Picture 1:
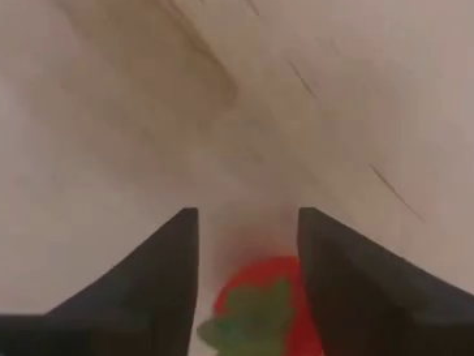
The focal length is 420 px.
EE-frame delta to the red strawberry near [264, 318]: 0.004 m right, then 0.029 m down, then 0.004 m back.
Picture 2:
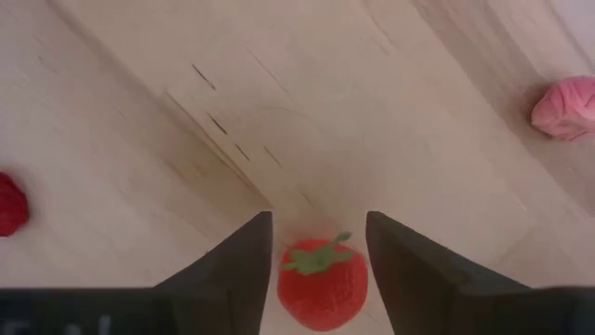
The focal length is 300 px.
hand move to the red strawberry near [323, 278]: 0.001 m right, then 0.022 m down, then 0.005 m back.
